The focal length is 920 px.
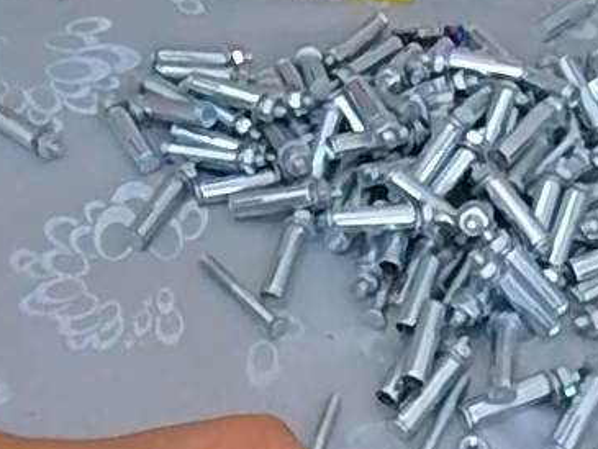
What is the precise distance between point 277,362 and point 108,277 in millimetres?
91

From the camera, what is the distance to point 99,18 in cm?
53.4

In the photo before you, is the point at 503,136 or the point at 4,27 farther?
the point at 4,27

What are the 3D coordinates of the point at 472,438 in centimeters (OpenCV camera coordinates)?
(7.4, 9.1, 39.2)

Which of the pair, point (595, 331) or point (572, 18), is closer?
point (595, 331)

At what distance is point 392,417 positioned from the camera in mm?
399

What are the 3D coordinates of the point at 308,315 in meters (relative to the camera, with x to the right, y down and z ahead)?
(0.004, 0.042, 0.426)

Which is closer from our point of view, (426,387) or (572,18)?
(426,387)

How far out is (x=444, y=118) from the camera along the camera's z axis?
0.46 metres

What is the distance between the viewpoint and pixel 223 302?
1.405 feet

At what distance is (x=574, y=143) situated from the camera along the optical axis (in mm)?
481

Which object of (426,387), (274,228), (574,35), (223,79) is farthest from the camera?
(574,35)

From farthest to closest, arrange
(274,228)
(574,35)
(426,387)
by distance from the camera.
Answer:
(574,35) → (274,228) → (426,387)

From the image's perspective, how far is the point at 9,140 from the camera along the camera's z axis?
469 millimetres

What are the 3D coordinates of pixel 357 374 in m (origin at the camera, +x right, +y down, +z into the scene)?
(0.026, 0.067, 0.411)

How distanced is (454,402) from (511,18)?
265mm

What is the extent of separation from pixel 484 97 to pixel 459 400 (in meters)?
0.16

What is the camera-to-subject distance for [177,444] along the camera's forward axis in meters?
0.28

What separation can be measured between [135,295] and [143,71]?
140mm

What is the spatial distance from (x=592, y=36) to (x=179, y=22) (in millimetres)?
247

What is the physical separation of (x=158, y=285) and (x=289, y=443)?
0.538 feet

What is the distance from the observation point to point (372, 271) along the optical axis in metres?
0.43

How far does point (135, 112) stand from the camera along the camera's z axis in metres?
0.48
